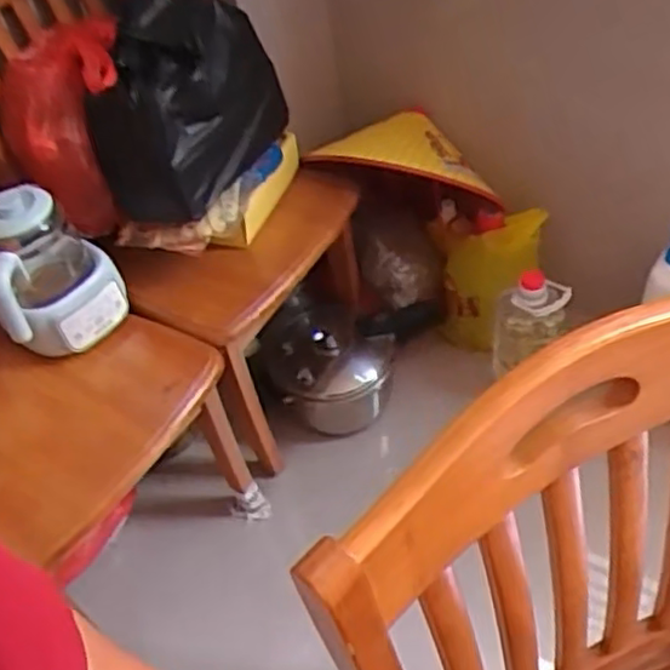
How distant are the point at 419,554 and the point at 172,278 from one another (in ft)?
2.917

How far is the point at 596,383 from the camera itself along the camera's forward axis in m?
0.500

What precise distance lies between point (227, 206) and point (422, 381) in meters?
0.591

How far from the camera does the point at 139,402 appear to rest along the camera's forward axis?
3.754 feet

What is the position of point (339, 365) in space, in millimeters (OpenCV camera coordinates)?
(9, 58, 1504)

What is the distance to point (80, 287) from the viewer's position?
3.858 ft

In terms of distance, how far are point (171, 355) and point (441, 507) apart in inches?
31.55

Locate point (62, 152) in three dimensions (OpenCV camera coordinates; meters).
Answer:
(-0.413, -0.277, 1.201)

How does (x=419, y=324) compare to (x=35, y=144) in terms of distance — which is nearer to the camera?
(x=35, y=144)

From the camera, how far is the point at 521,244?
1.484 m

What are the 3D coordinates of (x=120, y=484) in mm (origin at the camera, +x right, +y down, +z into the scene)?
(-284, 197, 1048)

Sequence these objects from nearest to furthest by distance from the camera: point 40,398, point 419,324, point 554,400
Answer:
point 554,400 < point 40,398 < point 419,324

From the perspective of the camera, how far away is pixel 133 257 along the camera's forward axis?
1.287m

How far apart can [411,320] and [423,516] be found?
1.153 metres

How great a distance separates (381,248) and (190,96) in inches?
21.05

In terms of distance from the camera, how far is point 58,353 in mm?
1168

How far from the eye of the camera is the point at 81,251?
3.976ft

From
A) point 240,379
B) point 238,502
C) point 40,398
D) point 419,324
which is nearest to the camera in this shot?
point 40,398

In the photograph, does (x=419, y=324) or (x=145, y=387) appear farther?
(x=419, y=324)

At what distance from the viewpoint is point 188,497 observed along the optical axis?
1.494 meters

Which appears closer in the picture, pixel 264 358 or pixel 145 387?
pixel 145 387

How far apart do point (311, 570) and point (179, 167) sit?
90.3cm

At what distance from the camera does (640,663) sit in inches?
32.20
